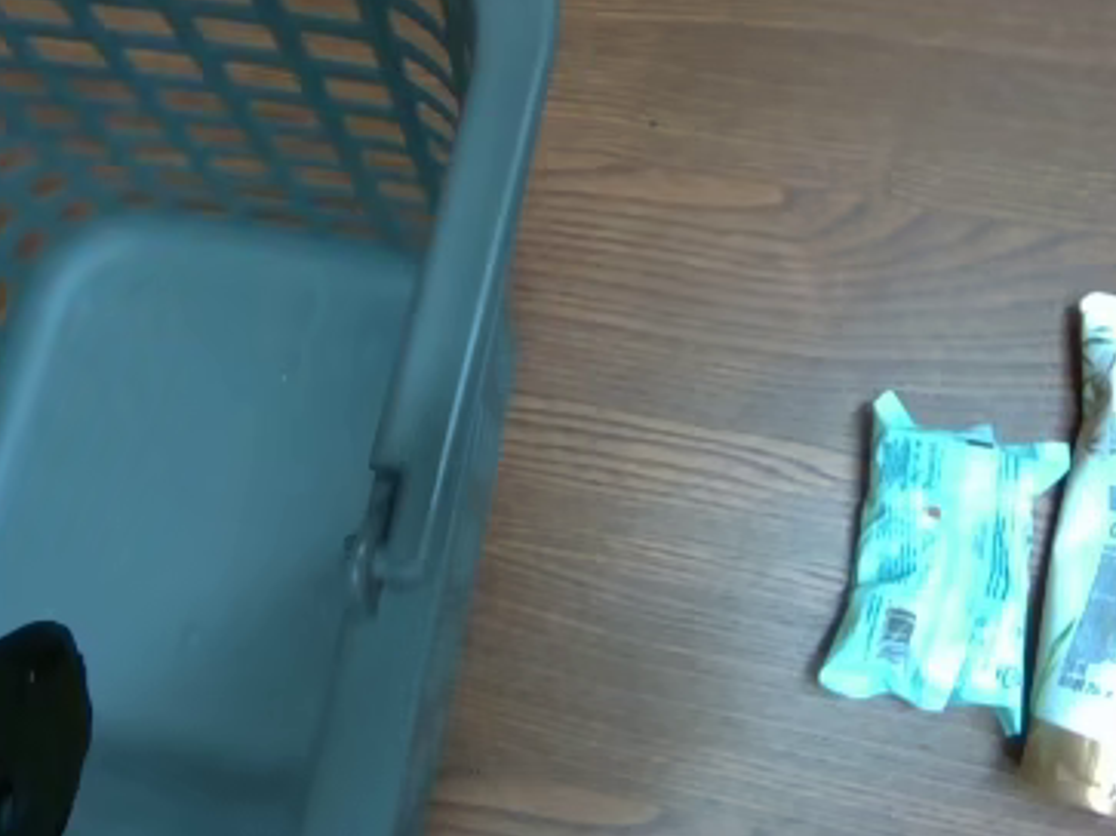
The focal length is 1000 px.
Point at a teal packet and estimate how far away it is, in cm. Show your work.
Position in the image: (926, 646)
Edges: (919, 708), (975, 431)
Apparent size = √((975 - 919)² + (708 - 431)²) = 283 px
Real size ≈ 11.5 cm
Depth = focal length · real size / apparent size = 1000 · 11.5 / 283 = 40.6 cm
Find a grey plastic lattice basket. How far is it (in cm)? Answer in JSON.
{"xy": [87, 35], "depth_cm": 32.2}
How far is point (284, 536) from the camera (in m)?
0.431
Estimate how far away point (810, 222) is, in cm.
48.0
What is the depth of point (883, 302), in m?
0.468
